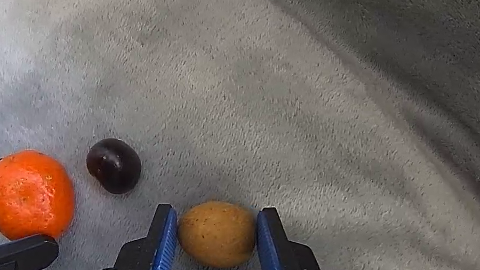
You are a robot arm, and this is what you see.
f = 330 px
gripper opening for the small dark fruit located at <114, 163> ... 0.023m
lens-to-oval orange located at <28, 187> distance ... 0.113m
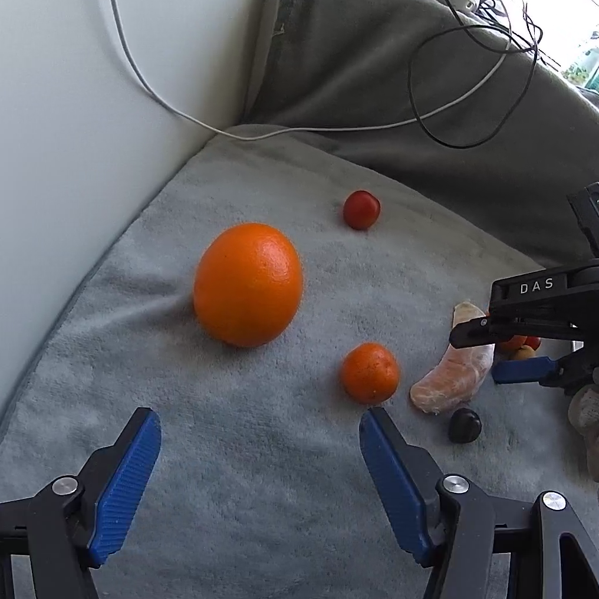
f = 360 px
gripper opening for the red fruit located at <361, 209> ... 0.031m
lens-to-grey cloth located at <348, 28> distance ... 0.252m
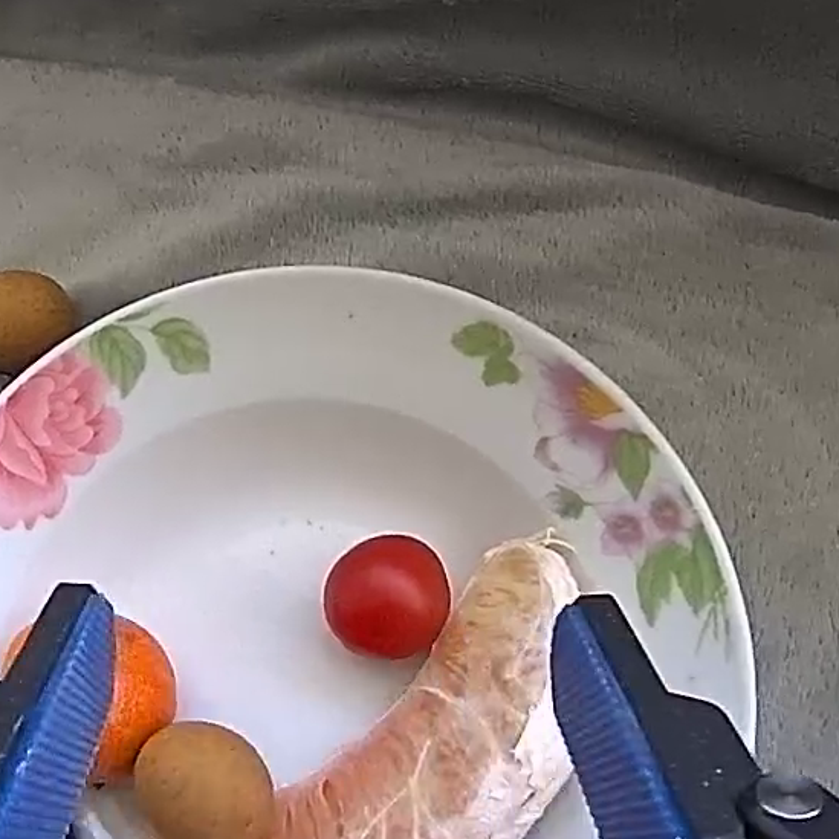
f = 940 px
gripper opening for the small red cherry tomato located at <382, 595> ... 0.025m
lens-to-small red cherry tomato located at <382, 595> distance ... 0.179m
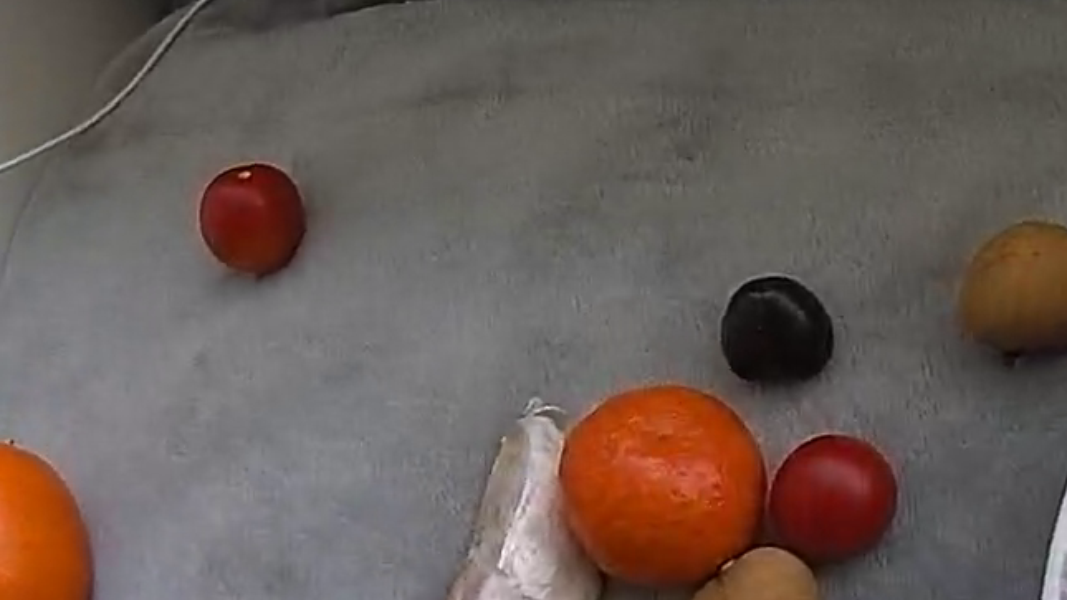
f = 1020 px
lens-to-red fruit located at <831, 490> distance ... 0.190m
